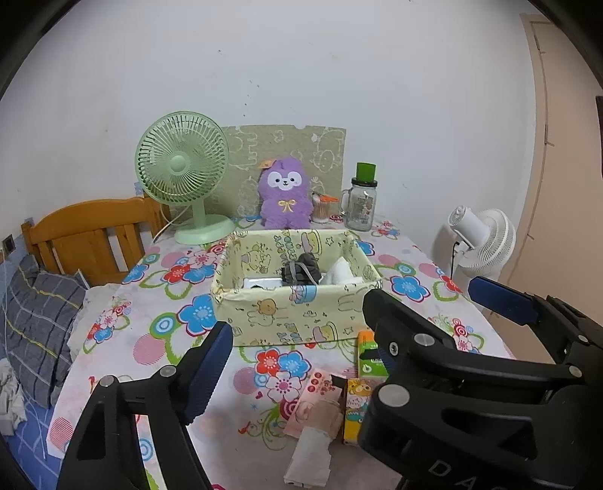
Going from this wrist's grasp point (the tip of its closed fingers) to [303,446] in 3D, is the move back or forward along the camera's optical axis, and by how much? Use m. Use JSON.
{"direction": "forward", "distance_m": 0.034}

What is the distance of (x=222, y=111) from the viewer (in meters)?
0.533

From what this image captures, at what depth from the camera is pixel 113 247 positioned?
2.167 feet

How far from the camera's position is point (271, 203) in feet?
1.907

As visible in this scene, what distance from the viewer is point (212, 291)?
23.1 centimetres

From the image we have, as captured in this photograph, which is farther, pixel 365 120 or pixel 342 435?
pixel 365 120

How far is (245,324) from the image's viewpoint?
0.256 meters

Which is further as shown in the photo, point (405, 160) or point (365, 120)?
point (405, 160)

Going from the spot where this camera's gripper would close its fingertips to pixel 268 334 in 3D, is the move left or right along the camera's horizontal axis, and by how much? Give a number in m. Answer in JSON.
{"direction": "left", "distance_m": 0.042}

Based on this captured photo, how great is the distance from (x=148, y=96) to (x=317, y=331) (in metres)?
0.789

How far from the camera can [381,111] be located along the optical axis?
0.590m

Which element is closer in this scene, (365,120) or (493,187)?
(365,120)

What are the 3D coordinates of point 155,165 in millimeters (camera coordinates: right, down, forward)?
(-313, -207, 386)

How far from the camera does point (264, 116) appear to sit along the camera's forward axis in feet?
1.849

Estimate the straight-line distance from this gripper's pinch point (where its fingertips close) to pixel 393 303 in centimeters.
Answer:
5.8

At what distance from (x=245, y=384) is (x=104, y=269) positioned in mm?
865

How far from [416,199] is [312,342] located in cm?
70.3

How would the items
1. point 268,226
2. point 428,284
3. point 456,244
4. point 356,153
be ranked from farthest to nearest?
point 456,244 → point 356,153 → point 268,226 → point 428,284

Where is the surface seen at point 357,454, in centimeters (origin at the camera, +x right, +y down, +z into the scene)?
(5.3, 18.9, 16.8)

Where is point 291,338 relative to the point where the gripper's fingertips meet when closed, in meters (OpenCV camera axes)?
(-0.016, 0.060, 0.151)

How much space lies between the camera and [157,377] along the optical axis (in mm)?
67

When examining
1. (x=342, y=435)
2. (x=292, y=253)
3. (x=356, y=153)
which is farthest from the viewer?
(x=356, y=153)

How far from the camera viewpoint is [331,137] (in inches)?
24.52

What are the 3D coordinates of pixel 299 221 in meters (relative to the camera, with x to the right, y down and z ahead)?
(-0.013, -0.109, 0.598)

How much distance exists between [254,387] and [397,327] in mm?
218

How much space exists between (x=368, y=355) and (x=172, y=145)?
50.6 cm

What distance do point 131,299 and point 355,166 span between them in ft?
2.291
